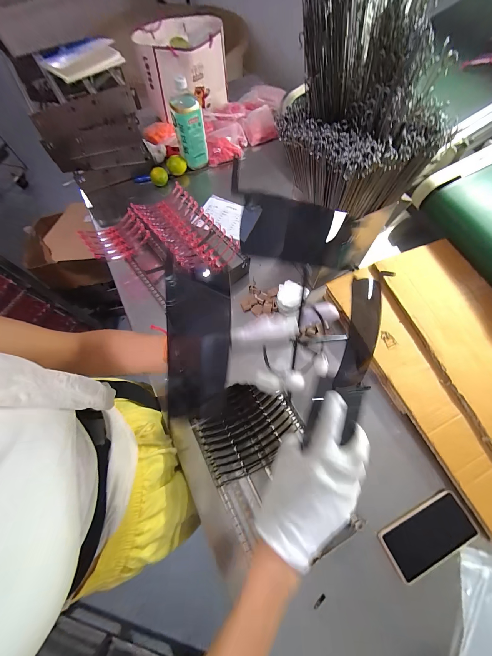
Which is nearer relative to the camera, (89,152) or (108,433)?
(108,433)

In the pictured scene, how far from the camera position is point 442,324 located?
0.556 m

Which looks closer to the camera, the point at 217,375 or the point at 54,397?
the point at 54,397

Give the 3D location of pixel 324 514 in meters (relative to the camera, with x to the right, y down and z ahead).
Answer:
(0.079, 0.187, 0.250)

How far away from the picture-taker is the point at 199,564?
111.6 cm

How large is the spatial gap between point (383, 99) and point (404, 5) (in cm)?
9.5

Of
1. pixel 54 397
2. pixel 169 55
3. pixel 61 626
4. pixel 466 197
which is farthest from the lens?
pixel 61 626

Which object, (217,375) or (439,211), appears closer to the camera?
(217,375)

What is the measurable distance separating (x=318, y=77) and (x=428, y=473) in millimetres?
722

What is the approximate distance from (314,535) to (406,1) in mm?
637

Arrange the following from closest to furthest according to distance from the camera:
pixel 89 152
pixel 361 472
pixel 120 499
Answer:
pixel 361 472, pixel 120 499, pixel 89 152

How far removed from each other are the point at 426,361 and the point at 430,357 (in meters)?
0.013

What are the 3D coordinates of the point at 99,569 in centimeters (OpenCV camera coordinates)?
(-17.6, 29.0, 29.9)

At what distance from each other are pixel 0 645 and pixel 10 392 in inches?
5.68

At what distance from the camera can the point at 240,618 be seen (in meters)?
0.237

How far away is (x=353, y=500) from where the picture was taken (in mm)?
261

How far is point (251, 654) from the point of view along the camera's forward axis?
8.73 inches

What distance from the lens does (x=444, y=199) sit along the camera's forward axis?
620 millimetres

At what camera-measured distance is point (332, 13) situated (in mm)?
368

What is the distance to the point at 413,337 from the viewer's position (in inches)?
22.14

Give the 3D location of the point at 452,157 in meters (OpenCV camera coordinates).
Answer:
(0.548, -0.452, 0.660)

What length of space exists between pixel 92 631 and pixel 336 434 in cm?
144.8

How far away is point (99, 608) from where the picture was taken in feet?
3.350
